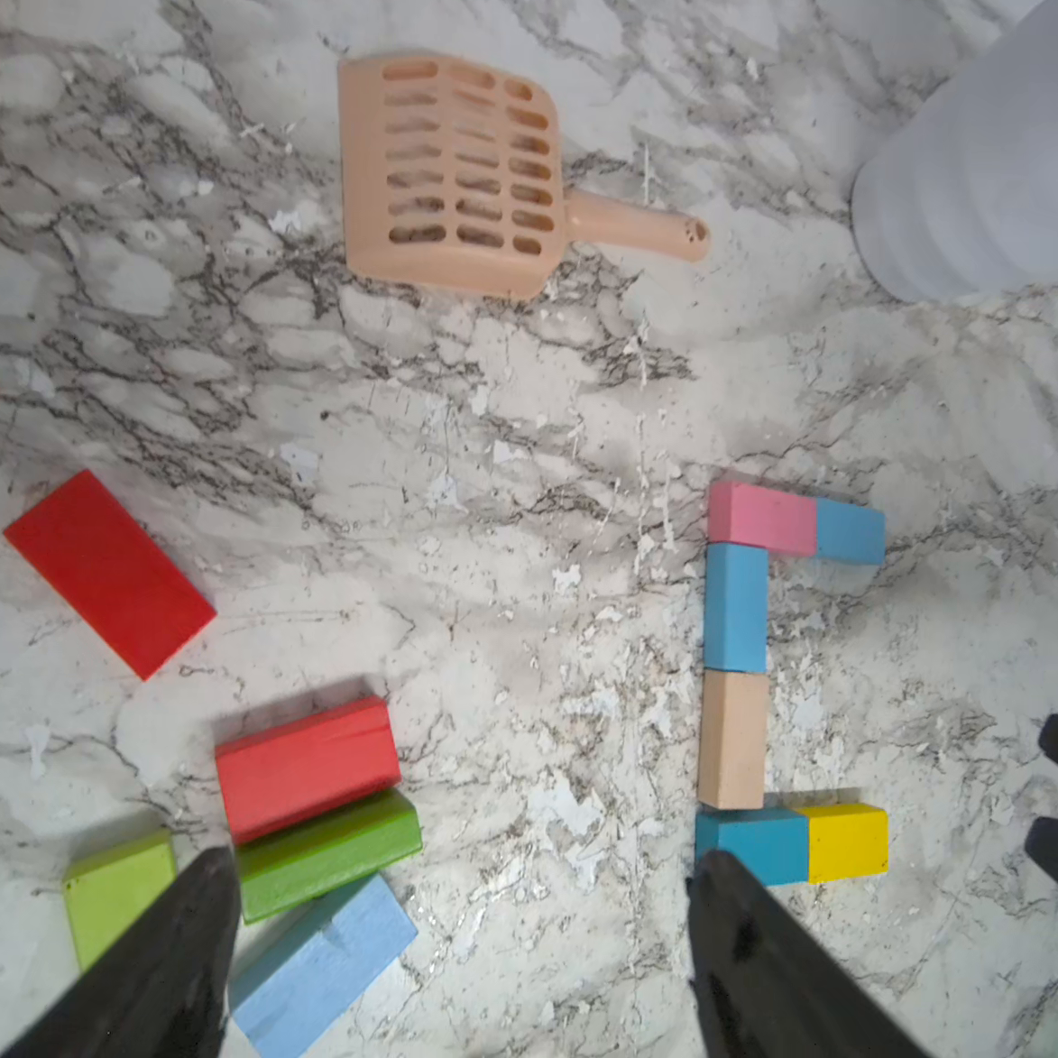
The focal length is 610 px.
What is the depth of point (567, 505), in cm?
28.2
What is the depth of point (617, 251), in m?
0.305
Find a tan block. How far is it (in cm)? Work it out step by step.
Pixel: (737, 693)
Opposite edges: (700, 738), (765, 742)
Span in the image = sqrt((765 - 700)**2 + (742 - 738)**2) = 65 px
Real span ~ 3.2 cm
Distance from the camera = focal length * real span / span in the image = 610 * 3.2 / 65 = 30.0 cm
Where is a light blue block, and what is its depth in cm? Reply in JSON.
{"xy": [851, 528], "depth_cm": 33.5}
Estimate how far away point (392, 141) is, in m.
0.240
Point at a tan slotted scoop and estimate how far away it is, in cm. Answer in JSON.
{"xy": [466, 216], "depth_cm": 24.7}
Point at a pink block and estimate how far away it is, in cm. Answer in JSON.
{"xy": [768, 520], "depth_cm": 31.1}
